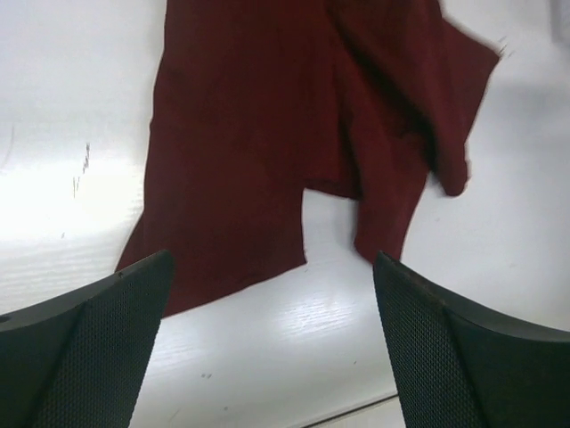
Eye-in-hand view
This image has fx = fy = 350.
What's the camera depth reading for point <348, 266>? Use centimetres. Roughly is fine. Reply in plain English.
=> The depth is 36 cm.
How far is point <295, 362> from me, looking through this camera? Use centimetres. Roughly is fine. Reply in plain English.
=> I'd estimate 35 cm.
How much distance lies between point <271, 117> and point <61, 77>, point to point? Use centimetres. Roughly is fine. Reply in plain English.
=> Approximately 17 cm.
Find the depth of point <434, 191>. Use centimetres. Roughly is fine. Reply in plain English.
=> Depth: 39 cm.
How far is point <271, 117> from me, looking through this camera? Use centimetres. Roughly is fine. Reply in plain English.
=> Estimated at 32 cm.
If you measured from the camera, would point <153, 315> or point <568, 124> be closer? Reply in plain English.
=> Point <153, 315>, it seems.
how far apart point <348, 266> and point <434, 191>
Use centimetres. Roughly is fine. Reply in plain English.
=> Best guess: 13 cm.
